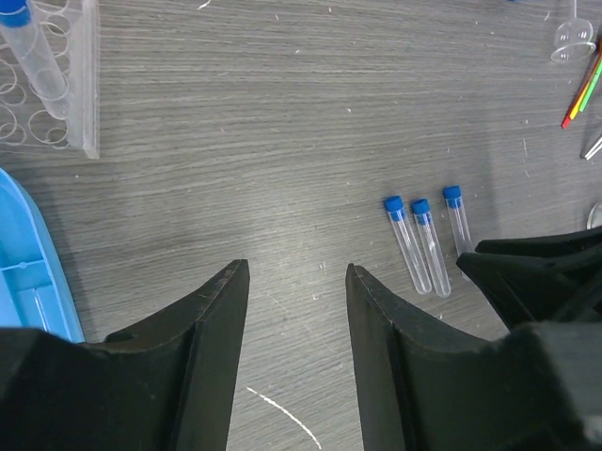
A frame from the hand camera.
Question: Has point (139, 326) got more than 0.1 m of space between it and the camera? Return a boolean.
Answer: false

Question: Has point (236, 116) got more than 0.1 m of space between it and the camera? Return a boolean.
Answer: true

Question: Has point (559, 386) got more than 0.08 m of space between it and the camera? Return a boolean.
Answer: false

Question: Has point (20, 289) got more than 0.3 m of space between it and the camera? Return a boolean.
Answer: false

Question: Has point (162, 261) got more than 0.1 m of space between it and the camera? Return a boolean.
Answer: true

